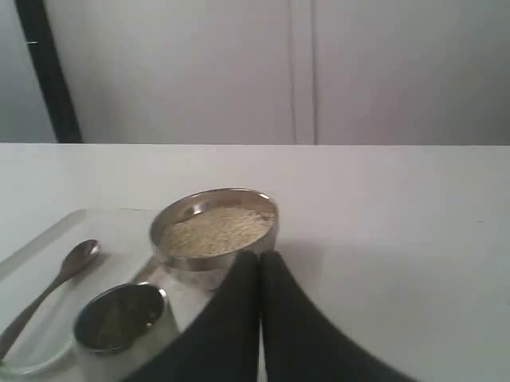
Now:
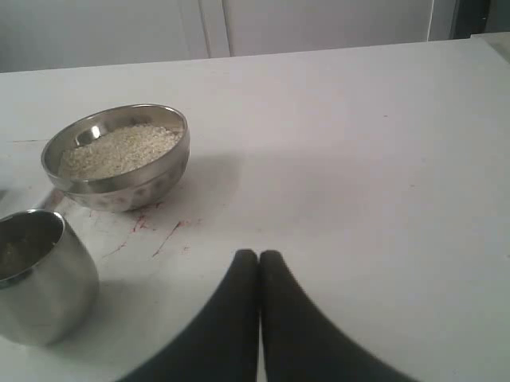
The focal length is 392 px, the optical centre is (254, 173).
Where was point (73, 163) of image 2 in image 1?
[172, 238]
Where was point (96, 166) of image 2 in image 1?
[192, 243]
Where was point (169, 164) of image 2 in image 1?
[258, 250]
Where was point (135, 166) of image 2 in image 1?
[226, 247]
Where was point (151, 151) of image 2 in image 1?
[240, 233]
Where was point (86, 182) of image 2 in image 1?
[183, 259]
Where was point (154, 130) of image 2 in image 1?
[246, 212]
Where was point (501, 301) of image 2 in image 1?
out of view
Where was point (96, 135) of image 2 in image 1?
[195, 212]
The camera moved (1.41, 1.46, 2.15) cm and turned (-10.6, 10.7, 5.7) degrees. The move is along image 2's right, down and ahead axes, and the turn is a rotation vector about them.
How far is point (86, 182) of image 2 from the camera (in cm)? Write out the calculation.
In image 1: (183, 259)
Lens distortion: small
With the camera's turn undone = (183, 259) rotated by (10.6, -10.7, -5.7) degrees = (112, 198)
Disparity in x = 112 − 86 = 26 px
Pixels from centre = 112 − 254 = -142 px
Depth = (focal length × move right − pixels from centre × move ahead) / disparity = (392 × 1.41 − (-142) × 2.15) / 26 = (552.72 − (-305.3)) / 26 = 858.02 / 26 = 33.0 cm
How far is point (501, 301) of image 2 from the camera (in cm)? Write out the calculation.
In image 1: out of view, so can't triangulate
Depth ≈ 28.2 cm
